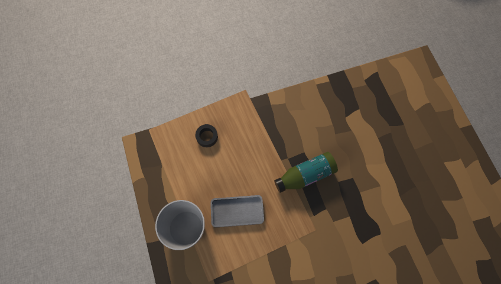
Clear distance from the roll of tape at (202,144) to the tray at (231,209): 4.8in
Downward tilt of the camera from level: 72°
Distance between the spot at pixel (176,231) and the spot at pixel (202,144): 7.8in
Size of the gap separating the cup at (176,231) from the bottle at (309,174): 6.6in
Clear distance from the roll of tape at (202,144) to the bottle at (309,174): 6.4in
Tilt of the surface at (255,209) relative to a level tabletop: 0°
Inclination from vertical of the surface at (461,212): 90°
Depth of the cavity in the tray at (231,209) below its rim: 0.3in
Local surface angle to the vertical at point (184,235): 90°
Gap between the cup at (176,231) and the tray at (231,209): 0.6in
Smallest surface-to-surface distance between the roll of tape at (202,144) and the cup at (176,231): 5.6in
